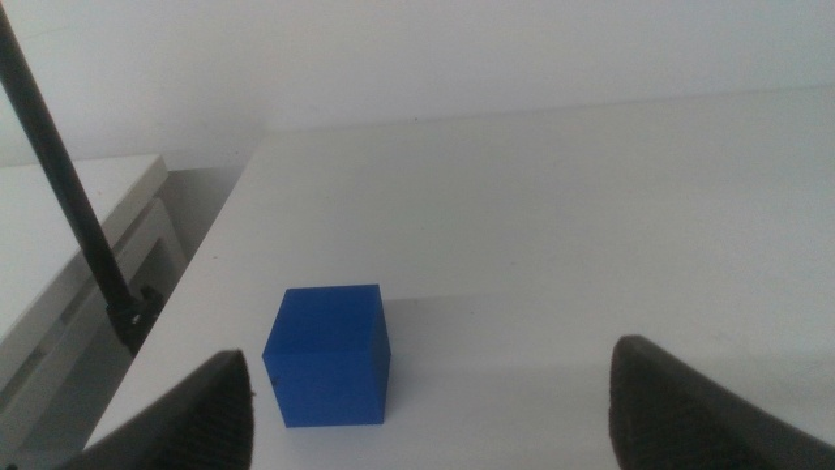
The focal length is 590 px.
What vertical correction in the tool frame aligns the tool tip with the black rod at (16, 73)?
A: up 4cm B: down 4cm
A
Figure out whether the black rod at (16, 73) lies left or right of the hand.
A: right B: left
B
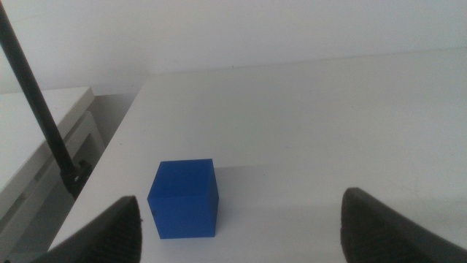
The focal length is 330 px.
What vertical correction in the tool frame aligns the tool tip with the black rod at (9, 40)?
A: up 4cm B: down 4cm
A
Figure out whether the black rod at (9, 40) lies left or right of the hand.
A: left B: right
A
